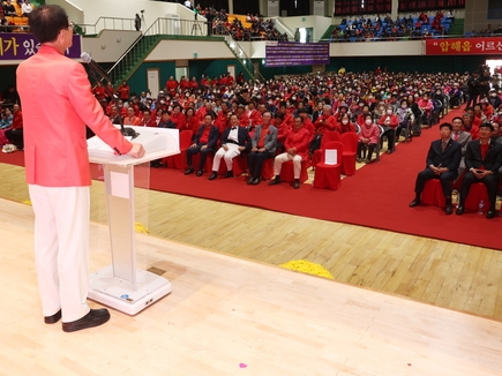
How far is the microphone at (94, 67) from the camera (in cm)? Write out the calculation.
Edge pixels: (86, 52), (101, 83)
Real size parallel to the image plane ≈ 19.8 cm
Size in pixels = √((101 - 86)² + (83 - 52)²) = 34 px
Focal length ≈ 470 px
Distance = focal length · real size / size in pixels = 470 · 19.8 / 34 = 273.7 cm
